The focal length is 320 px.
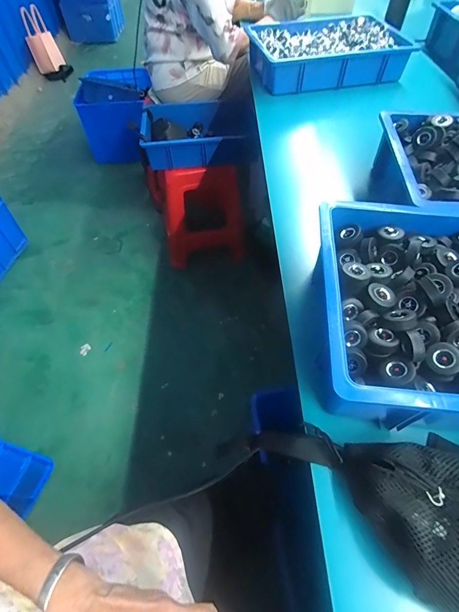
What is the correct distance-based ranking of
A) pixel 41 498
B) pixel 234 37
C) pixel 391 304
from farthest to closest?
pixel 234 37
pixel 41 498
pixel 391 304

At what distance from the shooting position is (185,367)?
123.1cm

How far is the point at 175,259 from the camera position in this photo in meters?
1.505

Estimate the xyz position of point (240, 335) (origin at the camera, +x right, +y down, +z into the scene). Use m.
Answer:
(0.044, 0.119, 1.282)

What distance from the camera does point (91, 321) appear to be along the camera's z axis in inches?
52.74

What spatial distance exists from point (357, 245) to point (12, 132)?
260.3 cm

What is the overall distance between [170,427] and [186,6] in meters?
1.431

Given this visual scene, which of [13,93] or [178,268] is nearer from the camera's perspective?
[178,268]

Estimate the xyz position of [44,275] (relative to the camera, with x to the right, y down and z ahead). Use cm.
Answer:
(-85.1, -14.0, 146.2)

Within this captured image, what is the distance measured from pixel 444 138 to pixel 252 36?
71.9cm

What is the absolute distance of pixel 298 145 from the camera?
3.565 ft

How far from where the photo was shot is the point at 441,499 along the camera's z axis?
0.294 m

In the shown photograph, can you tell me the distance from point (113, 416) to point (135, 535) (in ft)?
2.400

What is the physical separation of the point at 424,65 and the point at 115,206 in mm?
1491

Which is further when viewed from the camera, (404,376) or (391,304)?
(391,304)

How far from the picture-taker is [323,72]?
0.898m

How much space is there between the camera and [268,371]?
3.873 feet

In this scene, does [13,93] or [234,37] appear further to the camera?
[13,93]

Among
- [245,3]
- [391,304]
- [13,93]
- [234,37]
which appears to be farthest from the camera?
[13,93]

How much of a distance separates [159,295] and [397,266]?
112.4 cm

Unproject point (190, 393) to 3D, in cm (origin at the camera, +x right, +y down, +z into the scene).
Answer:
(-14.3, 32.2, 117.1)

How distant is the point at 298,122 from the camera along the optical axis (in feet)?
3.396

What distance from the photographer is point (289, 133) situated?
42.13 inches
